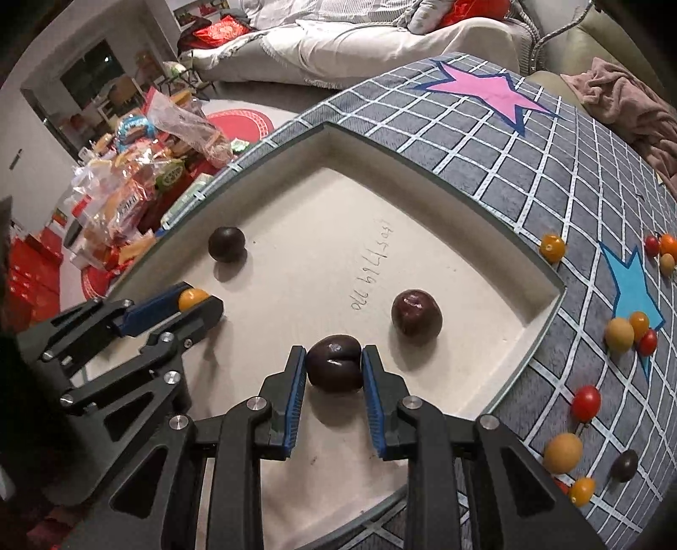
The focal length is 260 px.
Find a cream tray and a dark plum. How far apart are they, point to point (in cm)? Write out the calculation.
Cream tray: at (422, 186), depth ≈ 15.0 cm
Dark plum: at (334, 367), depth ≈ 10.8 cm
Offset in the image plane ≈ 11.3 cm
Depth offset = 15.0 - 10.8 = 4.2 cm
Straight-line distance = √(offset in the image plane² + depth offset²) = √(11.3² + 4.2²) = 12.1 cm
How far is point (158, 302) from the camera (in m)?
0.13
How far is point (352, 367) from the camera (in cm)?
10.9
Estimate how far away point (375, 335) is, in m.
0.14
